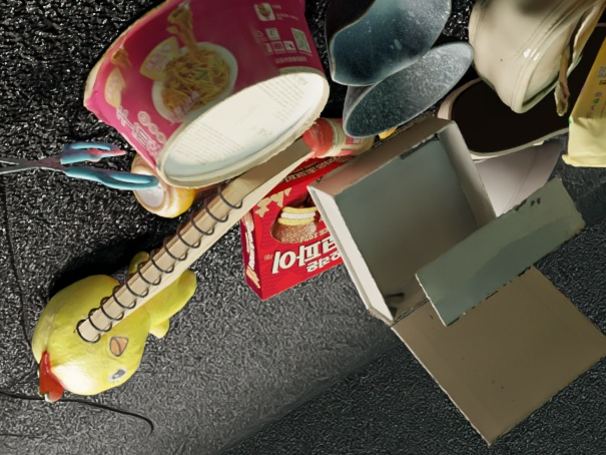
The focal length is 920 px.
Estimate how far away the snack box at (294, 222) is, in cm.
101.0
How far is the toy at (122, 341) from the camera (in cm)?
95.0
